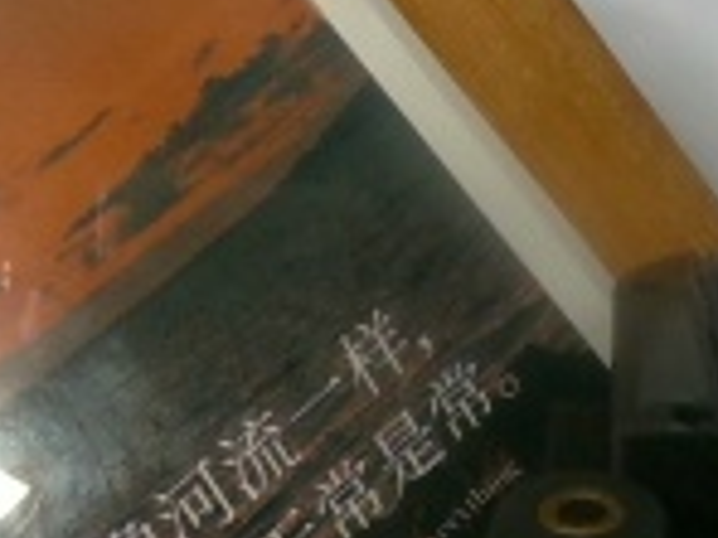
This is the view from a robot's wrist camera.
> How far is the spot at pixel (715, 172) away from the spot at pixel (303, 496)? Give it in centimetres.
roughly 8.4 centimetres
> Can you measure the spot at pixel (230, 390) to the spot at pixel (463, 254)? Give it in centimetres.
roughly 2.3 centimetres
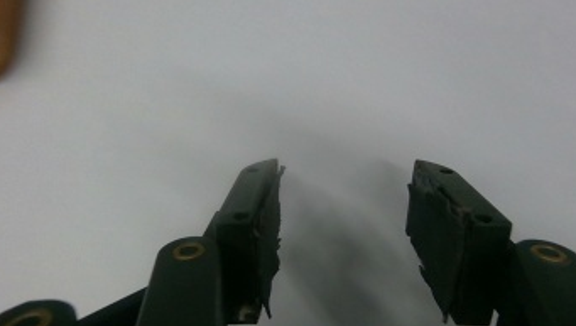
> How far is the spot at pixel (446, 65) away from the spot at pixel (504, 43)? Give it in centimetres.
roughly 3.1 centimetres
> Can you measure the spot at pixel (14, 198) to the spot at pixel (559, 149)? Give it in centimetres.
roughly 19.6 centimetres
